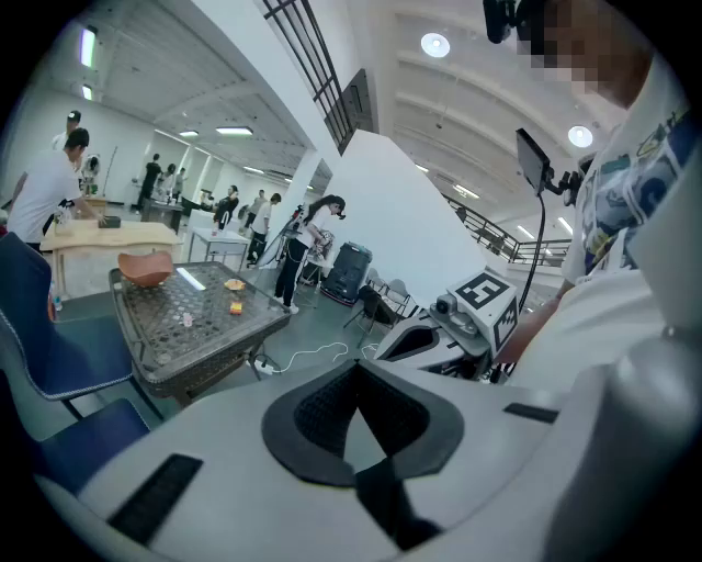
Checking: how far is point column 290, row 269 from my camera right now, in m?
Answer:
About 1.7 m.
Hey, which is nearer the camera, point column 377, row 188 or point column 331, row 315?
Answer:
Point column 331, row 315, I think.
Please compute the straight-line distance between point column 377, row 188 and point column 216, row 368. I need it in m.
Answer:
~3.5 m
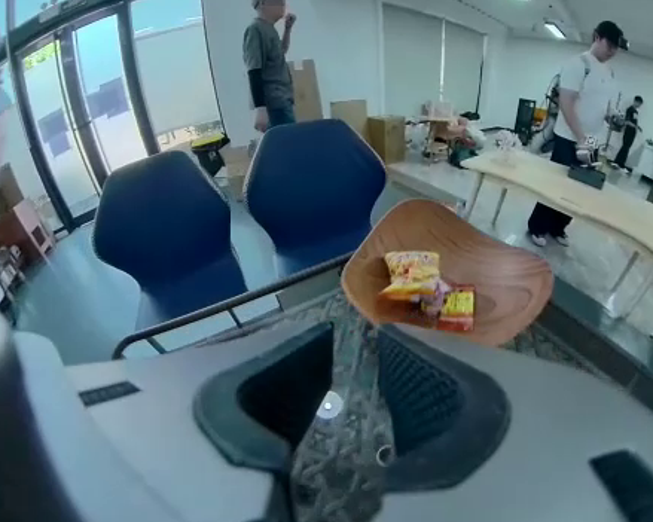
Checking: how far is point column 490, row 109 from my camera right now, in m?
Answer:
About 3.7 m.
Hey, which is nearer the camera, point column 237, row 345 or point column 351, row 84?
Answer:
Point column 237, row 345, I think.
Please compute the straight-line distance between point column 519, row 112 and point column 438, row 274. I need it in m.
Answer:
~5.5 m
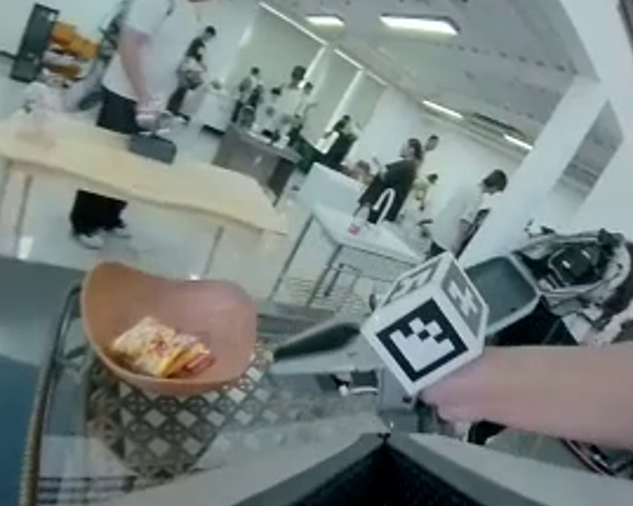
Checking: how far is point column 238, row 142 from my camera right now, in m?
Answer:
About 3.6 m.
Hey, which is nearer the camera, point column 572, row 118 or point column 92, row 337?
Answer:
Point column 92, row 337, I think.
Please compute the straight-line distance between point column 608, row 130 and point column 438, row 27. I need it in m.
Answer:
~1.8 m
